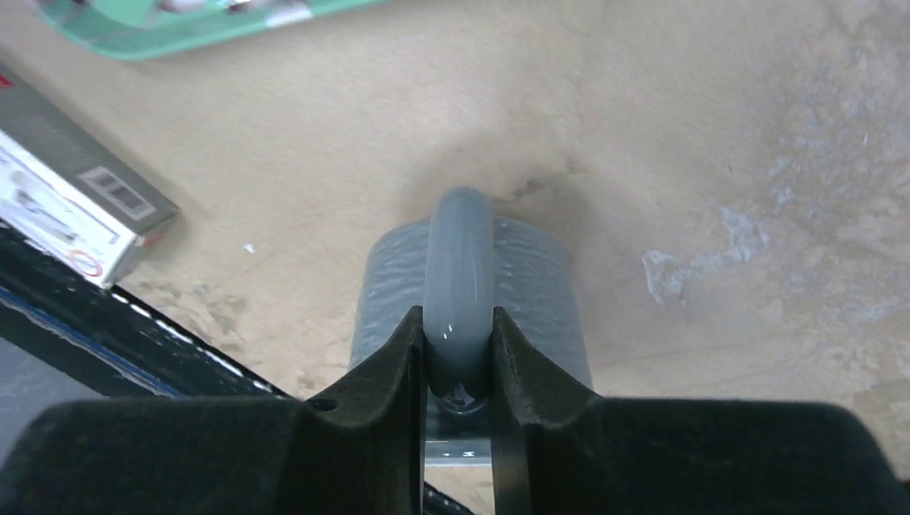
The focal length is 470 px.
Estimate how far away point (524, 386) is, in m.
0.082
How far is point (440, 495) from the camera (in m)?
0.371
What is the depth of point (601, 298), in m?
0.245
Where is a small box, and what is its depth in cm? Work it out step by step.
Location: (92, 215)
Opposite edges: (16, 228), (91, 137)
Apparent size = √((91 - 16)² + (228 - 137)²) = 118 px
Actual size ≈ 6.0 cm
Depth = focal length · actual size / apparent size = 470 · 6.0 / 118 = 23.9 cm
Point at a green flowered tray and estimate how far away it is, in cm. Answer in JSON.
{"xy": [131, 29], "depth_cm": 20.4}
